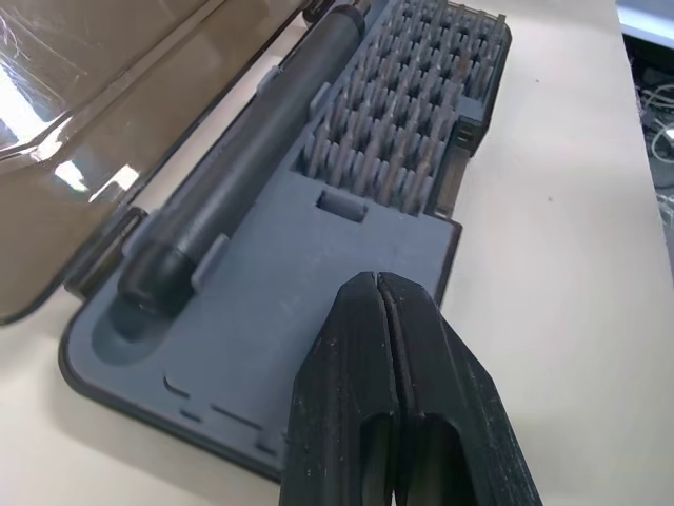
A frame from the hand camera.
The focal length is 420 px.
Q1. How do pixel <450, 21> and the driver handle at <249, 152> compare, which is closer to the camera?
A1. the driver handle at <249, 152>

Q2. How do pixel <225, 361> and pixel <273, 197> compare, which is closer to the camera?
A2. pixel <225, 361>

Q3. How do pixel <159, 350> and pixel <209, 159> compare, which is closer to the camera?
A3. pixel <159, 350>

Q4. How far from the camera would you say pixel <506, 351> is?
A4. 11.4 centimetres

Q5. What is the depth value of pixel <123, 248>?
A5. 10.6 centimetres

